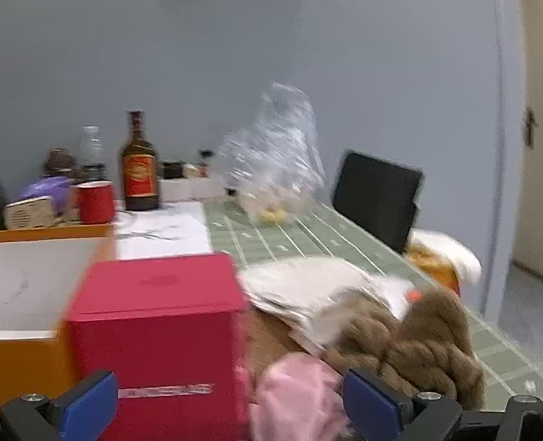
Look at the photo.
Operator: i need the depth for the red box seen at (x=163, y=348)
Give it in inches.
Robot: 10.5
